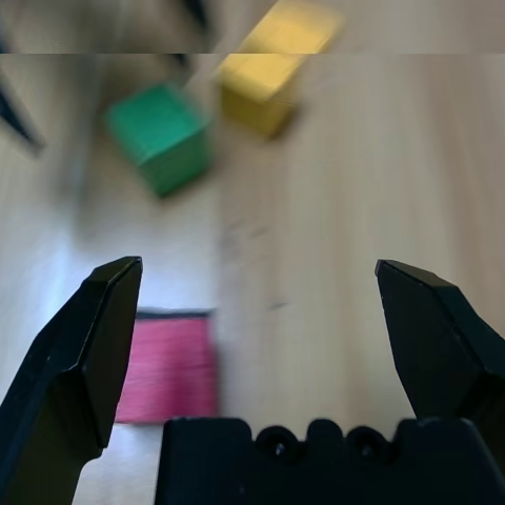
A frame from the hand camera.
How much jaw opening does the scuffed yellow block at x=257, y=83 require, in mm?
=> Around 45 mm across.
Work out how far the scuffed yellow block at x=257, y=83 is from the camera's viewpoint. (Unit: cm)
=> 22.1 cm from the camera.
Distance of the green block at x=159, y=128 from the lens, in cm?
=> Depth: 20.9 cm.
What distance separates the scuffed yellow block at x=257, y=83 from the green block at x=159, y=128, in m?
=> Estimated: 0.059 m.
